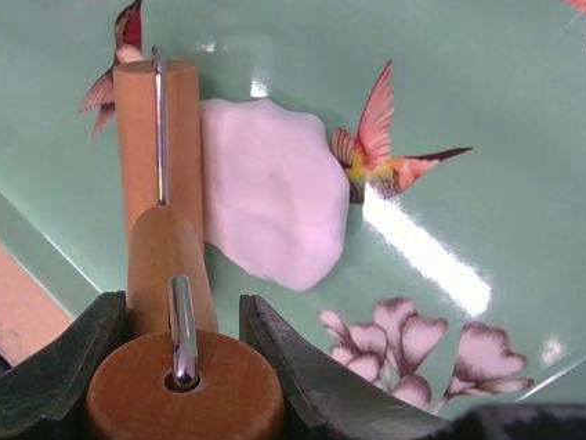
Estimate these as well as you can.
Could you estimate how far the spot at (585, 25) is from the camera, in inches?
Approx. 7.4 inches
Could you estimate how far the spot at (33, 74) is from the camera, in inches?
Approx. 10.4 inches
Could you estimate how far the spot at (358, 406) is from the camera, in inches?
Approx. 3.3 inches
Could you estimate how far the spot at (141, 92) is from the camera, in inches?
Approx. 7.9 inches
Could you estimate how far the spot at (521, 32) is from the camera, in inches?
Approx. 7.7 inches
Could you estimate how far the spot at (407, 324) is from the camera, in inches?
Approx. 9.4 inches
